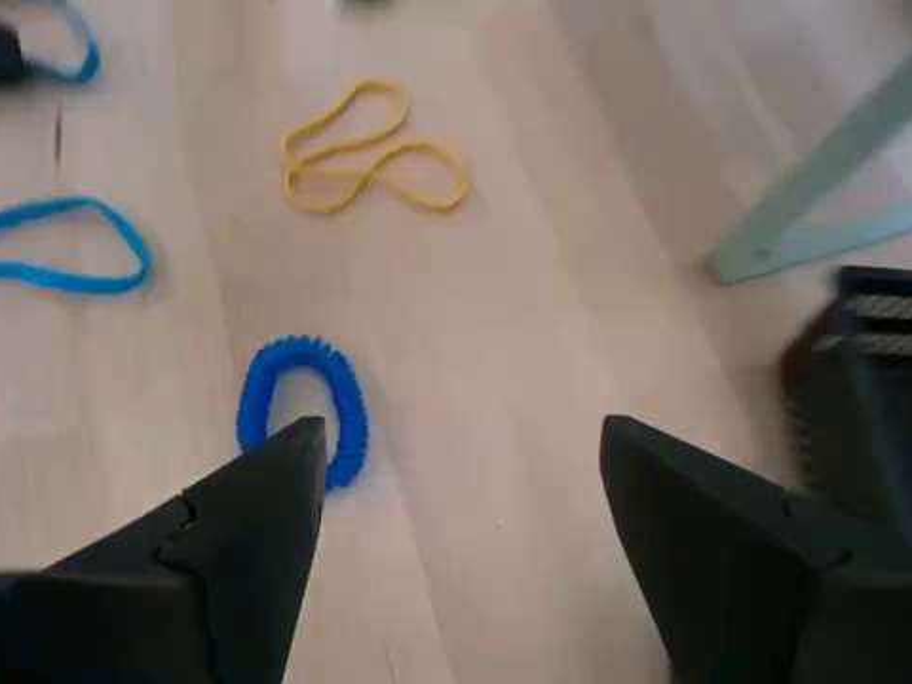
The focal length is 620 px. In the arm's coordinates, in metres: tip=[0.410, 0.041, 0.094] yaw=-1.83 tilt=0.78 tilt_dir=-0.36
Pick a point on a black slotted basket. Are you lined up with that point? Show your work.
Black slotted basket: pixel (903, 361)
Going straight down, the gripper lands at: (412, 525)
Error right in the image ≈ 0.200 m
Error up in the image ≈ 0.068 m
Image right, in the arm's axes = (cos(yaw), sin(yaw)) = (cos(-1.83), sin(-1.83)) = (-0.256, -0.967)
Image up, in the arm's axes = (-sin(yaw), cos(yaw)) = (0.967, -0.256)
Move = error right * image right + error up * image up = 0.200 * (-0.256, -0.967) + 0.068 * (0.967, -0.256) = (0.015, -0.211) m
Goal = tip + move = (0.410, 0.041) + (0.015, -0.211) = (0.425, -0.170) m
Distance to move = sqrt(0.015^2 + (-0.211)^2) = 0.212 m
Lined up (within 0.02 m)? 0.212 >= 0.02, so no
